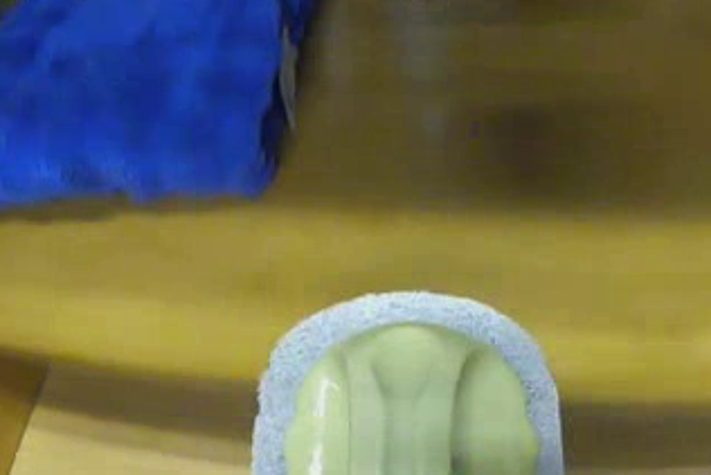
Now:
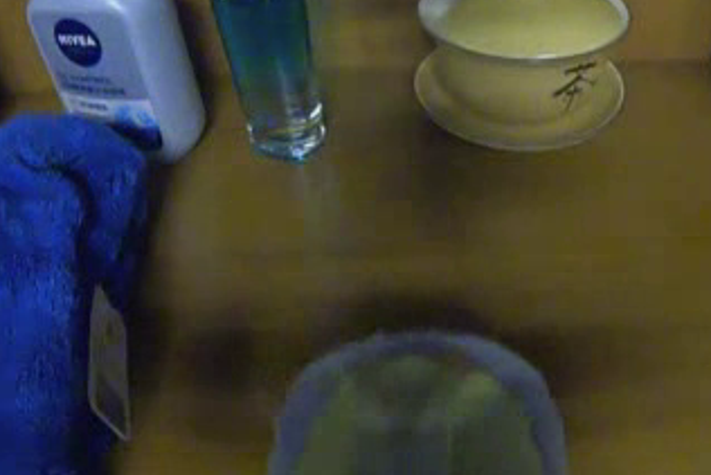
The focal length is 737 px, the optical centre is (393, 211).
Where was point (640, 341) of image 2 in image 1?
[651, 90]
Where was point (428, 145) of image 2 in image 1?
out of view
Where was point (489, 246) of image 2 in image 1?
[550, 38]
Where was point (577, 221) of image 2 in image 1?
[613, 29]
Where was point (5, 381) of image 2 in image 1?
[233, 49]
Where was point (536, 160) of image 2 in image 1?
out of view
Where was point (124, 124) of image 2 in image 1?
out of view
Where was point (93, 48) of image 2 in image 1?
out of view
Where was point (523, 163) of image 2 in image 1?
out of view
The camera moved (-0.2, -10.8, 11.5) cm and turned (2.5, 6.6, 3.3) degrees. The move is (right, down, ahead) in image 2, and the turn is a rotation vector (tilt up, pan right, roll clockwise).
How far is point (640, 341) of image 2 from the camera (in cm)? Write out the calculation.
In image 1: (651, 90)
Lens distortion: too large to triangulate
Depth ≈ 23.5 cm
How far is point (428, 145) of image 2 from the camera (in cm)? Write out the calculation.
In image 1: out of view, so can't triangulate
Depth ≈ 32.2 cm
